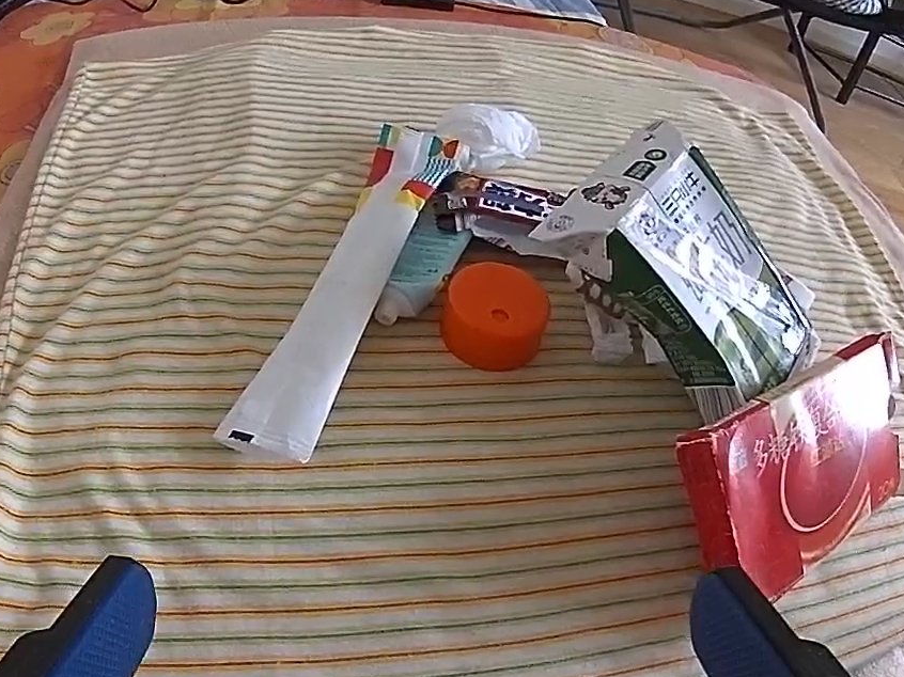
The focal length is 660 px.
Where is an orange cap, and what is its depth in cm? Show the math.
Pixel: (497, 319)
Edges: (441, 303), (546, 329)
Size in the image = √((546 - 441)² + (329 - 303)²) = 108 px
Real size ≈ 4.6 cm
Depth = focal length × real size / size in the image = 660 × 4.6 / 108 = 28.1 cm
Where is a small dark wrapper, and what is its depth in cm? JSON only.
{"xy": [511, 199], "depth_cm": 32.3}
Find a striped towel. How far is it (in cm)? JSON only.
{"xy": [308, 563], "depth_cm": 22.5}
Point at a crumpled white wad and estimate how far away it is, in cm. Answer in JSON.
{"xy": [489, 129], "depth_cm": 34.3}
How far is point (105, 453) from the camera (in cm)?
23.2
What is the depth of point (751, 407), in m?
0.228
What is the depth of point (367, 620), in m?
0.218
